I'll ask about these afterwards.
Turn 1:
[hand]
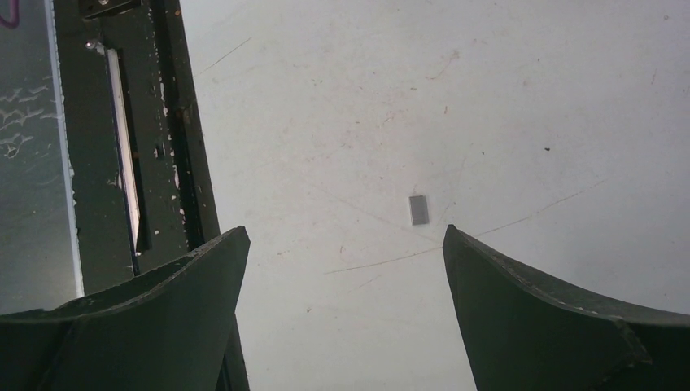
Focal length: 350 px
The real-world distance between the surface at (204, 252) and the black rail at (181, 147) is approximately 29.8 centimeters.
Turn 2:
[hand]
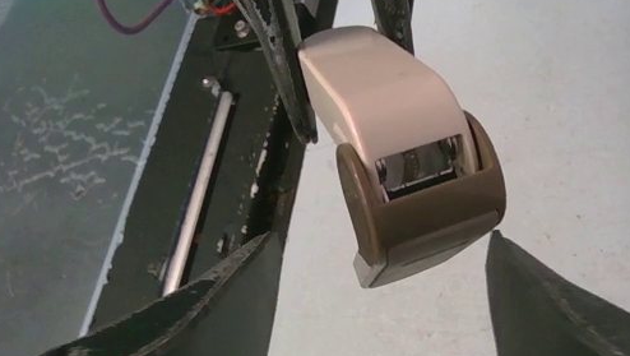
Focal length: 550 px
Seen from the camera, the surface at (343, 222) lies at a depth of 36.0 centimeters.
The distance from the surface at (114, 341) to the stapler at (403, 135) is 5.8 centimeters.
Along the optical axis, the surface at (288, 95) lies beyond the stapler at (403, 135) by 4.4 centimeters.
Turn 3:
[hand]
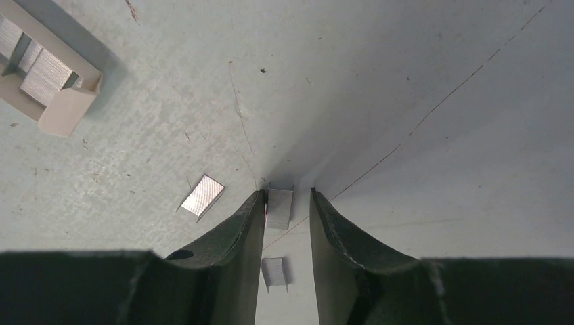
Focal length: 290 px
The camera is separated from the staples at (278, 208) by 15.3 centimeters.
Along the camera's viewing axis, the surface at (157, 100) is 12.7 centimeters out.
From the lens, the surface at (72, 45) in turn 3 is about 11.6 centimeters away.
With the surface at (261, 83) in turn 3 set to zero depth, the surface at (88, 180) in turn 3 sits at 2.9 centimeters.
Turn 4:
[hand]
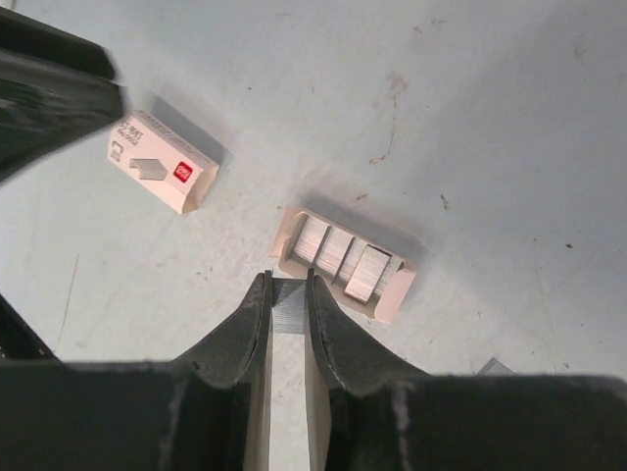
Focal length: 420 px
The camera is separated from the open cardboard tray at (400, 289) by 19.1 centimeters.
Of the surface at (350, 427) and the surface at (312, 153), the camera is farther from the surface at (312, 153).
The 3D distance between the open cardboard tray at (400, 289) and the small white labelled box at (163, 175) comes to 12.7 centimeters.
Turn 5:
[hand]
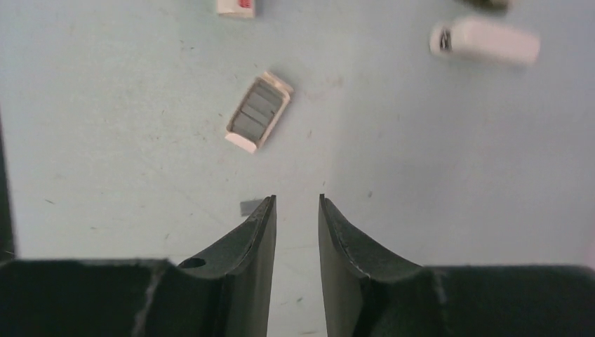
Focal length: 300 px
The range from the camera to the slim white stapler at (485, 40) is 26.8 centimeters.
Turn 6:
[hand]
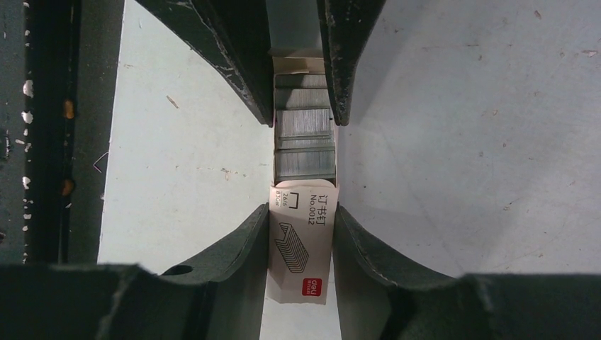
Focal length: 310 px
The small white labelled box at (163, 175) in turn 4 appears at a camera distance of 20.7 centimeters.
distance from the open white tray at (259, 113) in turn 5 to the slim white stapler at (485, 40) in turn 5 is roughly 21.3 centimeters
